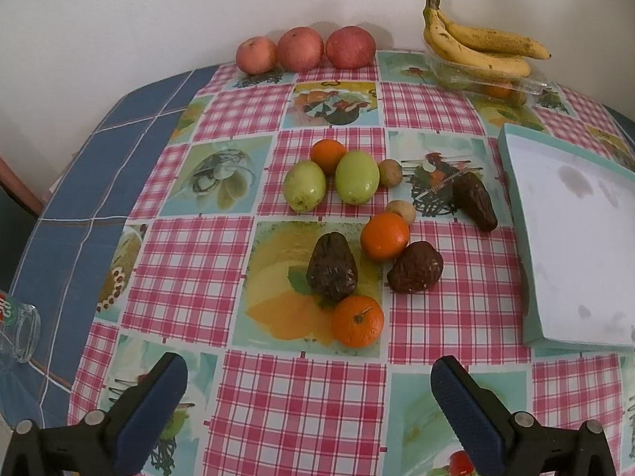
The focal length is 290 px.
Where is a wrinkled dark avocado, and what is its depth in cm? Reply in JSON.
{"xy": [332, 263], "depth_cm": 21.0}
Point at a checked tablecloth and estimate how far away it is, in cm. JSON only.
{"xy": [302, 410], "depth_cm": 19.3}
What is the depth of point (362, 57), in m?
0.358
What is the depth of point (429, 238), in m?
0.239
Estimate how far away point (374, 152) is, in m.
0.291
